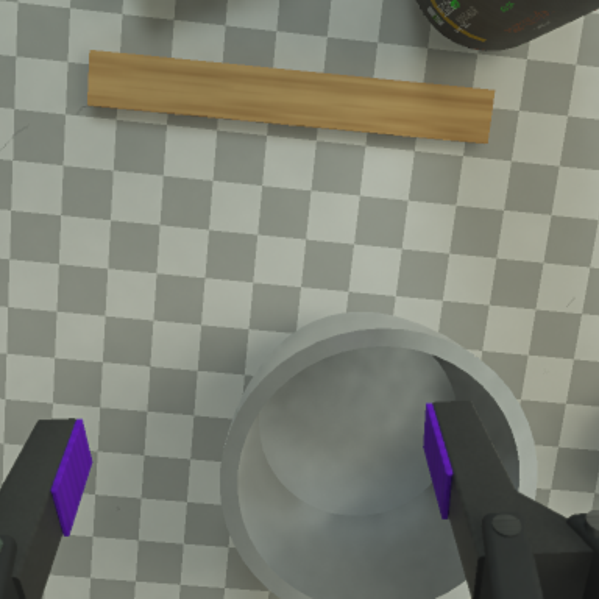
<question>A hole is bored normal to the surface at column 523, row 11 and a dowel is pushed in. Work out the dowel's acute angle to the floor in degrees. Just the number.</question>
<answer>0</answer>
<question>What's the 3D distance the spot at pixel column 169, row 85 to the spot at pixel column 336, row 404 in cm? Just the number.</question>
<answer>11.9</answer>
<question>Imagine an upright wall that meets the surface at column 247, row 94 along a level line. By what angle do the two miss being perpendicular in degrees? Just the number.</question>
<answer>0</answer>
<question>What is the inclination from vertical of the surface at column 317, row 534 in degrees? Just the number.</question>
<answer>8</answer>
